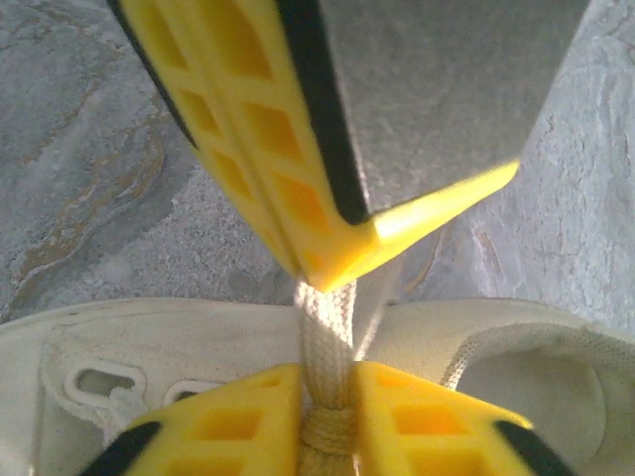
What's the hand-relative offset to the snug knot near (327, 428)? In inches, please.
Answer:
0.0 in right, 0.0 in down and 0.5 in back
